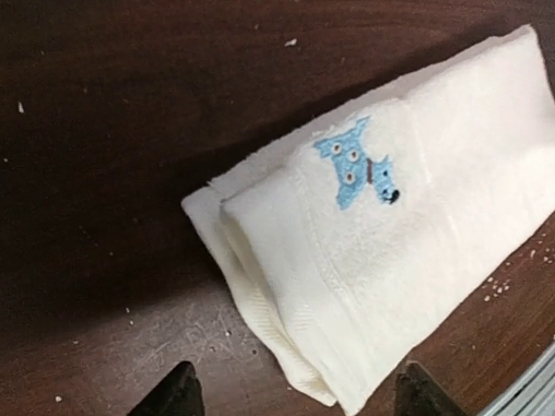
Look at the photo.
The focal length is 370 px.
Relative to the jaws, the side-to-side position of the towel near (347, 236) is 2.1 cm right.
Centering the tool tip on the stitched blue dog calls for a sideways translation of 2.4 cm right.
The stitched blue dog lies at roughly 15.5 cm from the camera.
